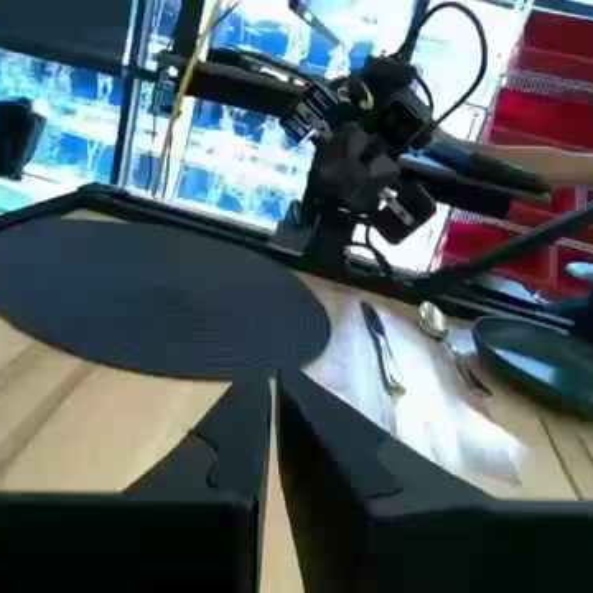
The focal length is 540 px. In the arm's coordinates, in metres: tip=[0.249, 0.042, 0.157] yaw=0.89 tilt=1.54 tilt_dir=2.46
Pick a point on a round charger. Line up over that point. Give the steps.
Round charger: pixel (155, 297)
Going straight down, the gripper lands: below the image
Error right in the image ~ -0.052 m
Error up in the image ~ 0.408 m
Image right, in the arm's axes = (cos(yaw), sin(yaw)) = (cos(0.89), sin(0.89)) = (0.629, 0.777)
Image up, in the arm's axes = (-sin(yaw), cos(yaw)) = (-0.777, 0.629)
Move = error right * image right + error up * image up = -0.052 * (0.629, 0.777) + 0.408 * (-0.777, 0.629) = (-0.350, 0.216) m
New position = tip + move = (0.249, 0.042) + (-0.350, 0.216) = (-0.101, 0.258) m
Distance to move = sqrt((-0.350)**2 + 0.216**2) = 0.411 m
Already lined up (within 0.02 m)? 0.411 >= 0.02, so no
